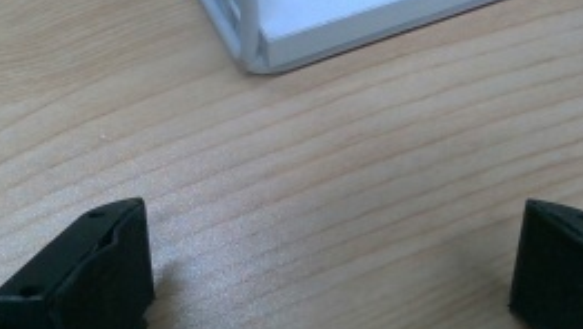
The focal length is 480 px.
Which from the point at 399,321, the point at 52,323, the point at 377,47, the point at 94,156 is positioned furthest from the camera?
the point at 377,47

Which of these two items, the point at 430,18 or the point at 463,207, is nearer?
the point at 463,207

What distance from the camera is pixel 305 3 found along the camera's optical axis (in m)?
0.128

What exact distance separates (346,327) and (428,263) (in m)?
0.024

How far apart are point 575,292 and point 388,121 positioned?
0.213 ft

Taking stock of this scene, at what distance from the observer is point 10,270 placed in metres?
0.104

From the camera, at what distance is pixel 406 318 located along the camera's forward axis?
3.94 inches

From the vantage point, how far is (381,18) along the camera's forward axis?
0.437 feet

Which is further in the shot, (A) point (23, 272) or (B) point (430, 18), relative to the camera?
(B) point (430, 18)

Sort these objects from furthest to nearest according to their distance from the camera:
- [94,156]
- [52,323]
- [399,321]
[94,156] → [399,321] → [52,323]

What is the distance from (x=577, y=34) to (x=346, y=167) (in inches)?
3.35

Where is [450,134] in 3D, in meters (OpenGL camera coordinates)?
(0.041, 0.008, -0.126)

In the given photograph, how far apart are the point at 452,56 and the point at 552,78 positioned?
0.028m

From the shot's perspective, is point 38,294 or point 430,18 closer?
point 38,294

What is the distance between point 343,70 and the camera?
0.137 meters

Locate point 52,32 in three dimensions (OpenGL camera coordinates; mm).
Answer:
(-70, 39, -144)

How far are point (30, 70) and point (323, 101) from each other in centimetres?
8.2

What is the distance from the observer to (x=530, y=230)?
0.278ft

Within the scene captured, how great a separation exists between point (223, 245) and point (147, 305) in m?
0.021

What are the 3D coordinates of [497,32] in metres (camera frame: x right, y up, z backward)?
(0.061, 0.039, -0.146)

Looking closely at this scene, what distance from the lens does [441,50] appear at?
14.2cm

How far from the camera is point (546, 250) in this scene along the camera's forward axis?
0.265 feet

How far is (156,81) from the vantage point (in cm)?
13.4
